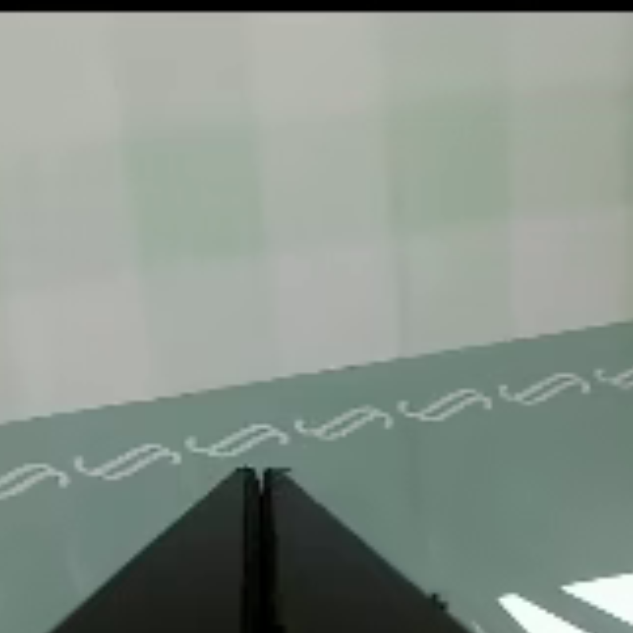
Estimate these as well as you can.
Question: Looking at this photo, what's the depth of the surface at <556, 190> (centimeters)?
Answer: 30.6 cm

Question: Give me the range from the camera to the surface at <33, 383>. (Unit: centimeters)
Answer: 27.5 cm

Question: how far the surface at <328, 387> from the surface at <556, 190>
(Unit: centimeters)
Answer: 9.6 cm

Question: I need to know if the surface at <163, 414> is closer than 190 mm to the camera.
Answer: No

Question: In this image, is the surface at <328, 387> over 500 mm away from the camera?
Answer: No

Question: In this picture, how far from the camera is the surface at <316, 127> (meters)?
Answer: 0.282 m

